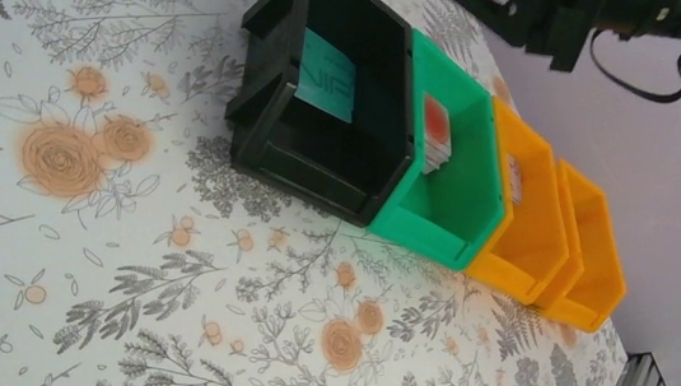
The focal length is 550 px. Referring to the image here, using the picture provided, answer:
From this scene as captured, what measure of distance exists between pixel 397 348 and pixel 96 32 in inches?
12.32

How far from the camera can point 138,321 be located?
31.1cm

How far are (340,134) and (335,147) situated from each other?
0.040 ft

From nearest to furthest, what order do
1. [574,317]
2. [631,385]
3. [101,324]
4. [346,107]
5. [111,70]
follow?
[101,324] < [111,70] < [346,107] < [574,317] < [631,385]

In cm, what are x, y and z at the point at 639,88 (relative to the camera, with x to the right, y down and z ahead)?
(42.0, -14.7, 75.4)

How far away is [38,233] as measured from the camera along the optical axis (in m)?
0.294

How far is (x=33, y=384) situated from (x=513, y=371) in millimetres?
439

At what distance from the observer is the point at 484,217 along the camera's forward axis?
500 millimetres

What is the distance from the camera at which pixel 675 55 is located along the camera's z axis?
28.41 inches

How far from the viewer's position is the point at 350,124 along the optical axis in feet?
1.526

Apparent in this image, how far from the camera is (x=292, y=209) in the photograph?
42.1cm

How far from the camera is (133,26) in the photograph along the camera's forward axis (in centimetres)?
38.6

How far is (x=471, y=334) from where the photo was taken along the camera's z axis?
520 millimetres

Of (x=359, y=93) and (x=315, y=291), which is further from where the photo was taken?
(x=359, y=93)

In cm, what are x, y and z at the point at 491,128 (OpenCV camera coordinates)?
(15.0, -6.3, 54.0)

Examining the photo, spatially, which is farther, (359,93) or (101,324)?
(359,93)

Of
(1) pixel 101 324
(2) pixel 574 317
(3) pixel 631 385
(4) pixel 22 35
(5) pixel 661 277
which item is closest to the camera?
(1) pixel 101 324

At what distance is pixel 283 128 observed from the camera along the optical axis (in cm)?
44.3

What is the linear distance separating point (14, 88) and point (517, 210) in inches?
19.45

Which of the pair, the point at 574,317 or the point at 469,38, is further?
the point at 469,38

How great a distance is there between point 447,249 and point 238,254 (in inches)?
7.59

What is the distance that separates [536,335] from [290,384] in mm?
354

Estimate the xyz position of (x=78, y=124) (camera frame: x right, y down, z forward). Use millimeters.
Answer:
(-151, -39, 332)
